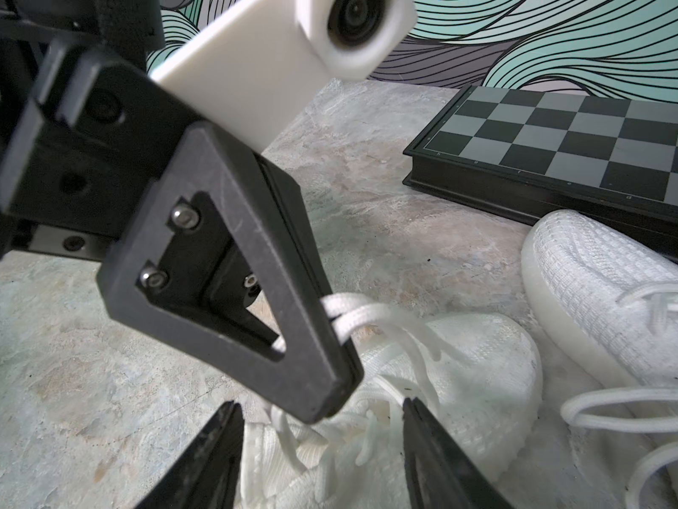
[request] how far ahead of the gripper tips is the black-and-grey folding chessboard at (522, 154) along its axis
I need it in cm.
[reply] Close to 20.7 cm.
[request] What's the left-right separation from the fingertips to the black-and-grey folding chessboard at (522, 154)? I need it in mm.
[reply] 184 mm right, roughly.
